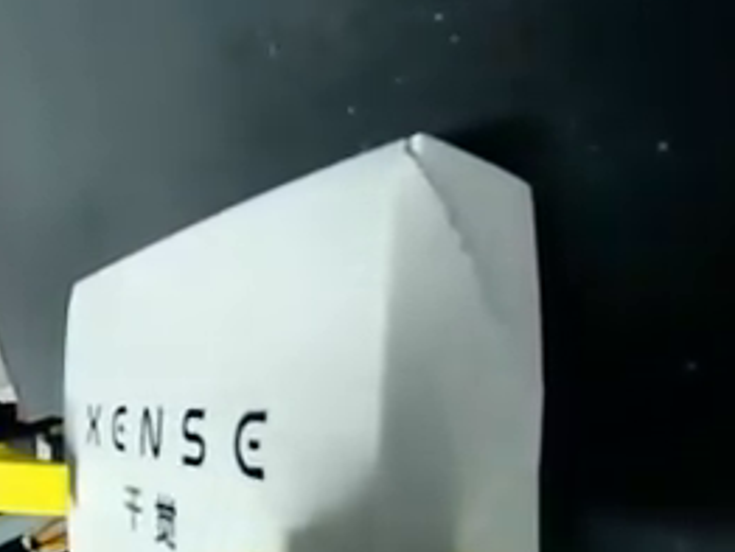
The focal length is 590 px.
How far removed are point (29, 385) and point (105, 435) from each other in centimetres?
50.0

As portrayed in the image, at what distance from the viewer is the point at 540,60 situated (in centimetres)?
12.1

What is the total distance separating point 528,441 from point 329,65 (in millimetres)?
116

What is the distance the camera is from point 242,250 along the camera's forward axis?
0.14m

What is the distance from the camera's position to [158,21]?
8.84 inches

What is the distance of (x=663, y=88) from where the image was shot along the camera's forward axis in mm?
104

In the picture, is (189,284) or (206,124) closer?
(189,284)

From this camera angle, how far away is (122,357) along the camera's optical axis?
0.582 feet

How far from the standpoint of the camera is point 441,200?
114 millimetres

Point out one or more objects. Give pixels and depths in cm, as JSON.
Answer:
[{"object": "box", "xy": [312, 435], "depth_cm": 11.5}]

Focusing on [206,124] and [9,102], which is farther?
[9,102]

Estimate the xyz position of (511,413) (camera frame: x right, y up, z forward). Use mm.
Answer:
(32, -30, 125)

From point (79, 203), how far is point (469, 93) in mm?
279

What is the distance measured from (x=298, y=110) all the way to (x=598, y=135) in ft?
0.31

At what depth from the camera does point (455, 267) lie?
11.6cm

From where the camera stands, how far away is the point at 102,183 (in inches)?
11.72

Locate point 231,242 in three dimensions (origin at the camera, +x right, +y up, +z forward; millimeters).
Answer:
(-34, 9, 144)

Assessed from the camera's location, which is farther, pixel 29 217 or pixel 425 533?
pixel 29 217
